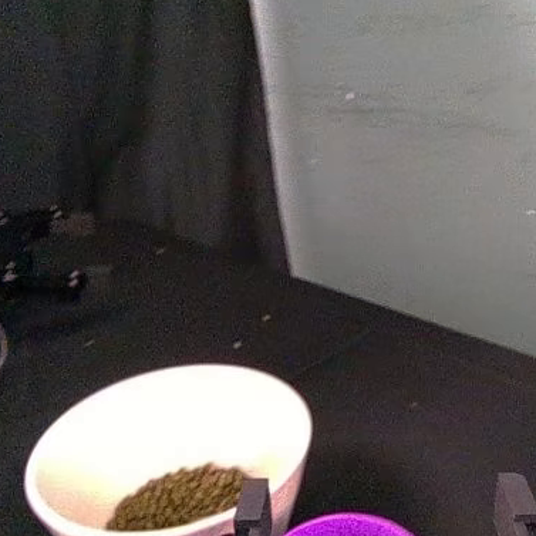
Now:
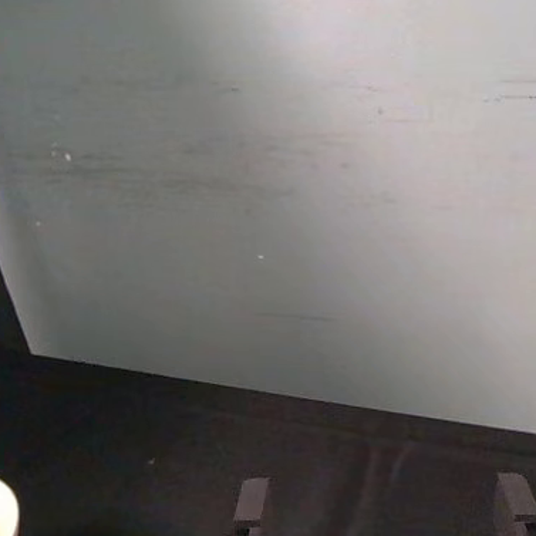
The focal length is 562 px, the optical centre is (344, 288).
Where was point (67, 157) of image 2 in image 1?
[350, 95]
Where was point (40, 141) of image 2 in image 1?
[326, 79]
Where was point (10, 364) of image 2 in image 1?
[287, 285]
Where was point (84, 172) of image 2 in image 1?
[362, 111]
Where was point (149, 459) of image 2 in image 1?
[412, 401]
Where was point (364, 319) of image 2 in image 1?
out of view
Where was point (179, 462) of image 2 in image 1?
[442, 411]
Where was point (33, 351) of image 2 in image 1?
[294, 278]
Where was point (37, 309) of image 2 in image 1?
[303, 239]
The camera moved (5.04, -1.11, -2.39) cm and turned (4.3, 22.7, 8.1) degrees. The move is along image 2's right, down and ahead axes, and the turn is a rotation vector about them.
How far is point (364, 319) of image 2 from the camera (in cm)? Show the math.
Match in image 1: out of view, so can't triangulate
Depth by eye ≈ 80.7 cm
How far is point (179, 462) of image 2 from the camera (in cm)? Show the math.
Match in image 1: (442, 411)
Lens distortion: small
With the camera's turn undone = (442, 411) rotated by (-4.3, -22.7, -8.1) degrees = (237, 458)
Parallax in x = 237 - 179 = 58 px
Pixels from centre = 237 - 344 = -107 px
Depth = (focal length * move right - pixels from centre * move ahead) / parallax = (562 * 5.04 - (-107) * (-2.39)) / 58 = (2832.48 - 255.73) / 58 = 2576.75 / 58 = 44.4 cm
